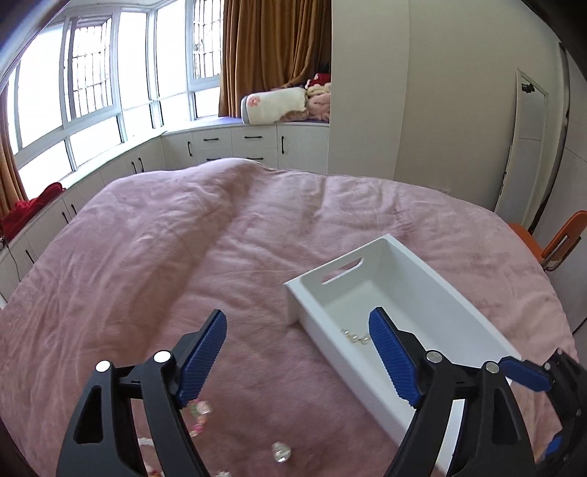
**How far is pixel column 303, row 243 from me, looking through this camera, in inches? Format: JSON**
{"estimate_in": 17.5}

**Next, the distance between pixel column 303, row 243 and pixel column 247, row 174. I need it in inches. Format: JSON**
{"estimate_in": 12.6}

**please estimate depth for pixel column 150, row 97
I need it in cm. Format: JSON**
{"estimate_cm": 172.7}

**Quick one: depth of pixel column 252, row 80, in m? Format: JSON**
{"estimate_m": 1.496}

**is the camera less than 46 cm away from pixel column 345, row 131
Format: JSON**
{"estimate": false}

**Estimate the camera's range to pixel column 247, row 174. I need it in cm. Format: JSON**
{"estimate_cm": 62.5}

